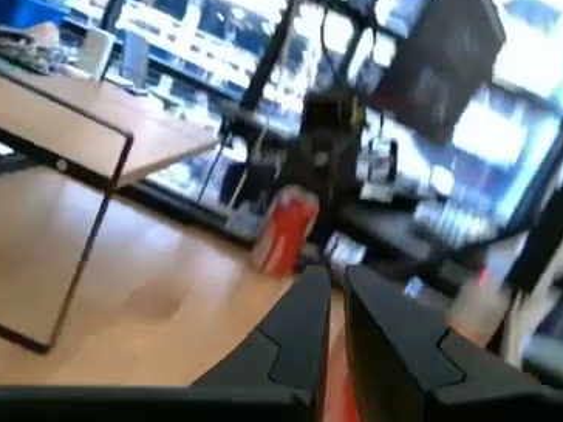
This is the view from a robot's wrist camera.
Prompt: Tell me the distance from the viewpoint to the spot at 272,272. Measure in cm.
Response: 70.2

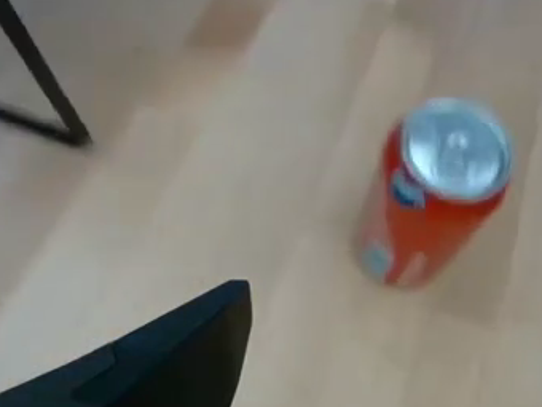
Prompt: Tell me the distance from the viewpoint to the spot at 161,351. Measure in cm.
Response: 7.7

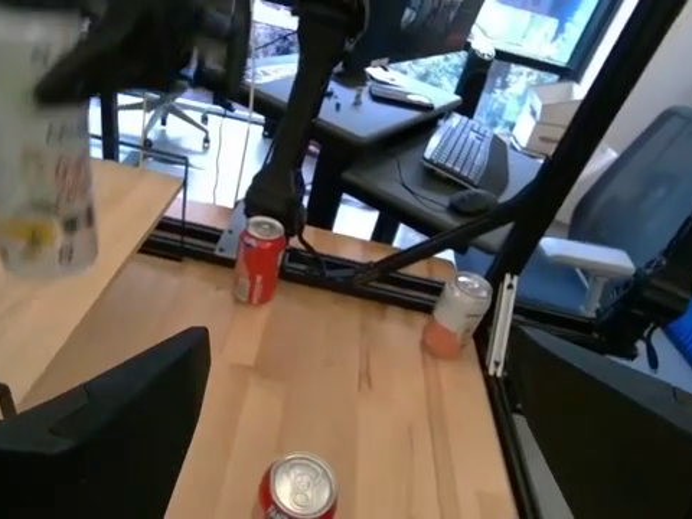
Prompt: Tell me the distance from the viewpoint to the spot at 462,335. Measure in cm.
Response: 67.8

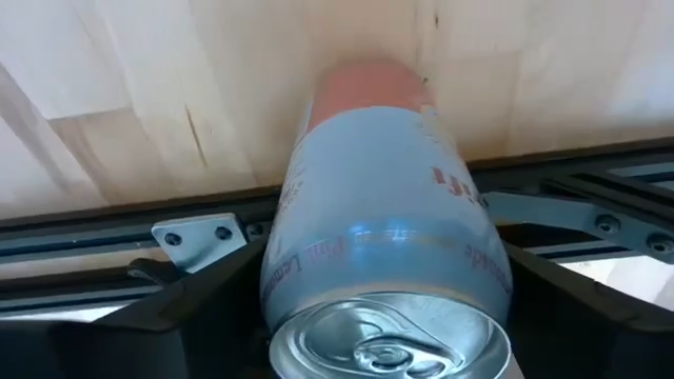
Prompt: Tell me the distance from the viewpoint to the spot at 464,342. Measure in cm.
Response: 7.5

